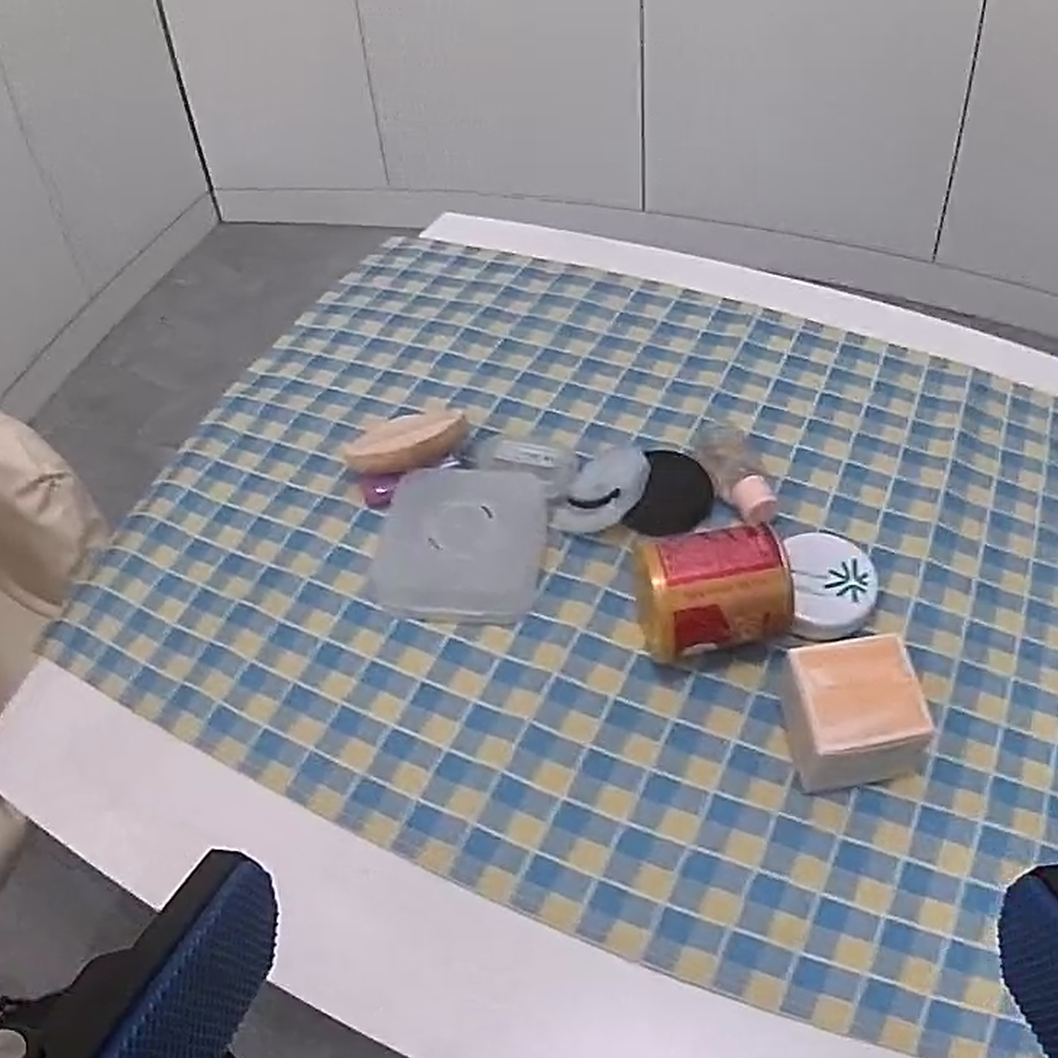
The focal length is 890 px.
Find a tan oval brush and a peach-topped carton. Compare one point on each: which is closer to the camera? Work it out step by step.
Tan oval brush: at (408, 442), depth ≈ 45.8 cm
Peach-topped carton: at (854, 709), depth ≈ 35.4 cm
Depths: 35.4 < 45.8
Closer to the camera: peach-topped carton
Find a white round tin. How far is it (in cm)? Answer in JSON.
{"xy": [832, 583], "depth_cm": 42.7}
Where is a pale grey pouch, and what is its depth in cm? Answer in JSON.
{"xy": [604, 489], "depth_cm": 45.5}
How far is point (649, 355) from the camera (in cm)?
55.4
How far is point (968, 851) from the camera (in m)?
0.36
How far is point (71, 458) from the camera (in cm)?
118.5
